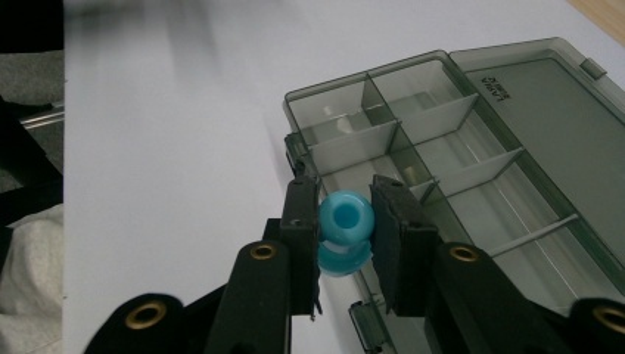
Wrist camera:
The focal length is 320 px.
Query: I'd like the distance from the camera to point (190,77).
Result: 30 cm
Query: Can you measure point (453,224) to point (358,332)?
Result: 8 cm
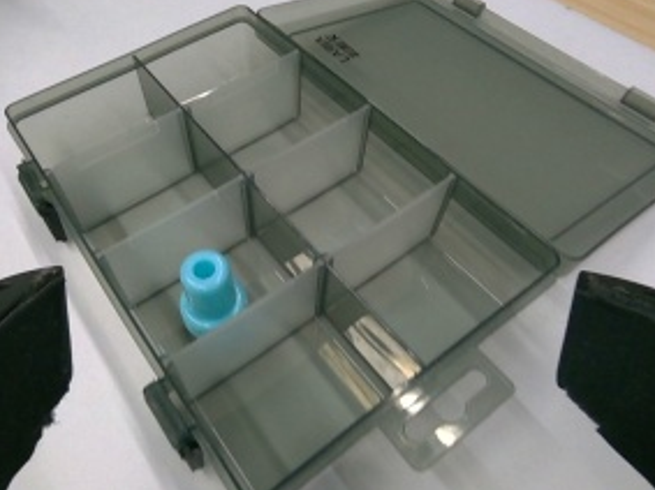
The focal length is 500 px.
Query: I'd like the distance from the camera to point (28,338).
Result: 6 cm
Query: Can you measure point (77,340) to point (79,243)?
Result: 5 cm
